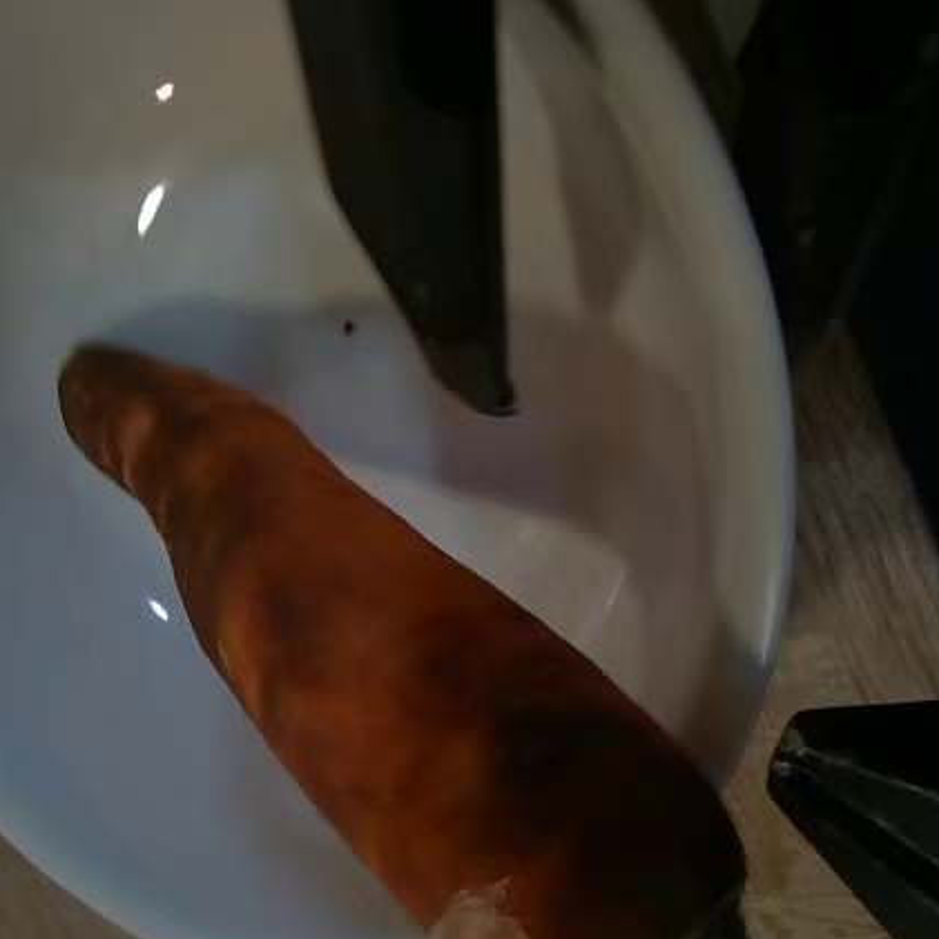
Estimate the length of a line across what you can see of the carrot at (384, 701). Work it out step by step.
Physical size ≈ 2.9 cm
Edge pixels: (301, 789), (493, 587)
Size in pixels = √((493 - 301)² + (789 - 587)²) = 279 px
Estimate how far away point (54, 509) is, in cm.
15.1
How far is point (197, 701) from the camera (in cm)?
14.8
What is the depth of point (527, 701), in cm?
8.0
